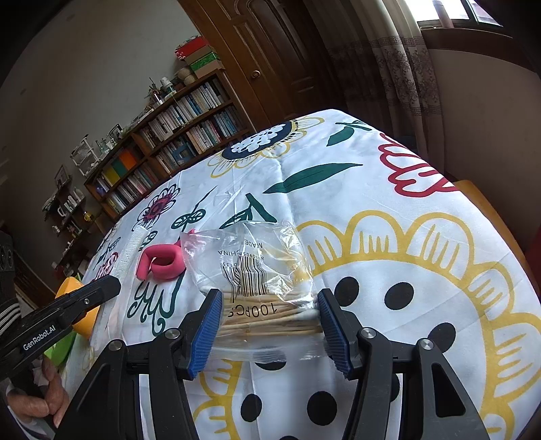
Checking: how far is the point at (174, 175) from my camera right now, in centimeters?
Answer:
149 cm
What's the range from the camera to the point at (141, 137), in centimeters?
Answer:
126 cm
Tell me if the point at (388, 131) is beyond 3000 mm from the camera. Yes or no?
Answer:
No
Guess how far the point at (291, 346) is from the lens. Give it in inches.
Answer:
4 in
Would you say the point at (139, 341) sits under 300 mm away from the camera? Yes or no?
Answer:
Yes
